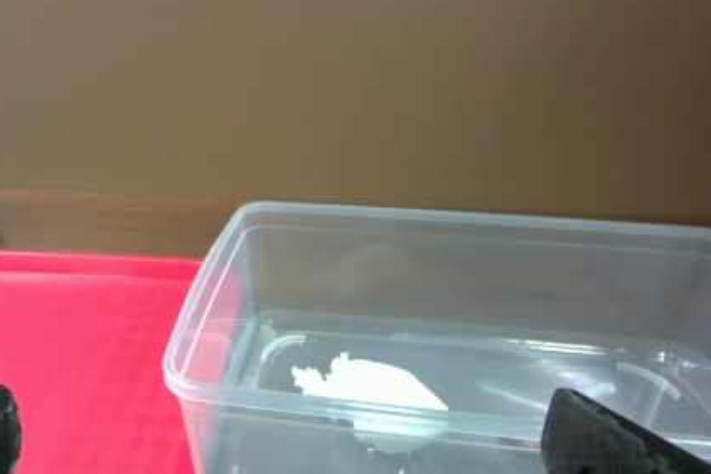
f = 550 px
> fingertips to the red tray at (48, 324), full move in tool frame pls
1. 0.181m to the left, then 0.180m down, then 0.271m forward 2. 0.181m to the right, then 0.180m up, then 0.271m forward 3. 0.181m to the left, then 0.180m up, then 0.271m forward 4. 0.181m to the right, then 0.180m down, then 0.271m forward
1
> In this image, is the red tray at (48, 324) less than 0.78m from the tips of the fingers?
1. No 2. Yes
2
